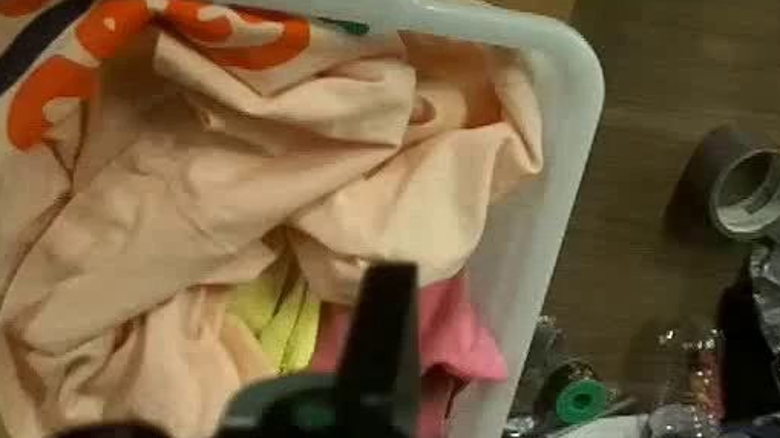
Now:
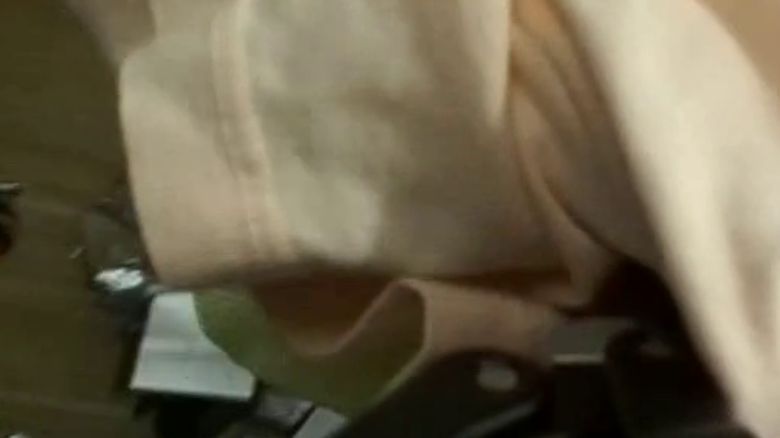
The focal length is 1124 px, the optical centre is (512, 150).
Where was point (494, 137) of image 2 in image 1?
out of view
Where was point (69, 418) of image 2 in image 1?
out of view
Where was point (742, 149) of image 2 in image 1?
out of view
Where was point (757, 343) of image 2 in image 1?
moved
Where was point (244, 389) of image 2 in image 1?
out of view
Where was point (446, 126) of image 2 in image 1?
out of view
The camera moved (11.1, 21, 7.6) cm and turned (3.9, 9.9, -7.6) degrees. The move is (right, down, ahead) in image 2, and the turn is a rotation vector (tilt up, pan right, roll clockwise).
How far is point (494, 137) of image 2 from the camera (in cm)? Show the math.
In image 1: out of view, so can't triangulate
Depth: about 13.2 cm
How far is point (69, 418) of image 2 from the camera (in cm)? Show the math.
In image 1: out of view, so can't triangulate
Depth: about 95.6 cm
